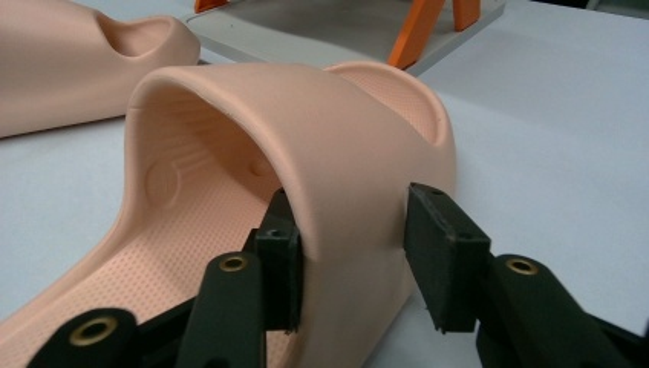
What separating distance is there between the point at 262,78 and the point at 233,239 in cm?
7.7

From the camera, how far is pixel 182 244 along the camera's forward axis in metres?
0.14

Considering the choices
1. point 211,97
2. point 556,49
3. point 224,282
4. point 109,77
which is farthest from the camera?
point 556,49

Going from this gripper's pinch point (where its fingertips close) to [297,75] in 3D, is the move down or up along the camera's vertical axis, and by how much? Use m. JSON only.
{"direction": "up", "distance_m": 0.036}

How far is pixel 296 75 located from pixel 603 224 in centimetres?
15.7

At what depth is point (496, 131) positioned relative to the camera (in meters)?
0.20

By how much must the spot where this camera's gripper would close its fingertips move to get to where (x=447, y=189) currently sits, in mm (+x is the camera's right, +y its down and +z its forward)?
(41, -4, 21)

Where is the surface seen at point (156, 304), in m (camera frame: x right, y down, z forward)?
(-0.060, 0.043, 0.118)

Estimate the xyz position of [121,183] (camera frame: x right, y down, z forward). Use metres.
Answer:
(-0.113, 0.000, 0.185)

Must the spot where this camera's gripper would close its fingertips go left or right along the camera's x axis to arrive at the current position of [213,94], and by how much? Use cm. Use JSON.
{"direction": "left", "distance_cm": 3.6}

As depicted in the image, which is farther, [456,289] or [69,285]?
[69,285]

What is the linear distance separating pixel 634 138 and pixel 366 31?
0.689 ft

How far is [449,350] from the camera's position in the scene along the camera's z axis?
0.384 ft

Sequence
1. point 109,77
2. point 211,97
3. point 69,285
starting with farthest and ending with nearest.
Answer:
point 109,77
point 69,285
point 211,97

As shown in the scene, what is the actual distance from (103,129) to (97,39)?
57mm

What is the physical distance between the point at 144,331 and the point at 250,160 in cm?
10.1

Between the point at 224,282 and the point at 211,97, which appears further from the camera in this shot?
the point at 211,97

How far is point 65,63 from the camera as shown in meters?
0.20

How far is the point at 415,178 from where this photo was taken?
0.10 metres

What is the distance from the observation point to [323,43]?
28.3 cm

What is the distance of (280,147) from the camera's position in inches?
2.53

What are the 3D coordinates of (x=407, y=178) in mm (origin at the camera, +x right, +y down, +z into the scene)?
(24, -2, 96)

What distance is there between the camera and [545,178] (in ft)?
0.57

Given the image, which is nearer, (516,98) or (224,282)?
(224,282)

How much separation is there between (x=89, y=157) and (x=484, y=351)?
0.23 meters

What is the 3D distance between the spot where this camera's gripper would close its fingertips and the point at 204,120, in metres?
0.07

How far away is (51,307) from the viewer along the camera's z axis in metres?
0.13
